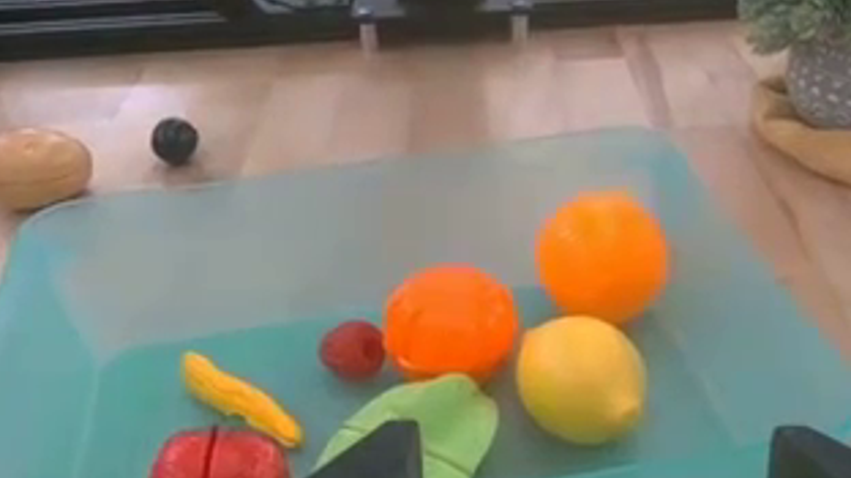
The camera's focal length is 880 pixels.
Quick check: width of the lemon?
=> 0.044 m
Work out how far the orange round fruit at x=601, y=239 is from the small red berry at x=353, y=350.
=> 0.106 m
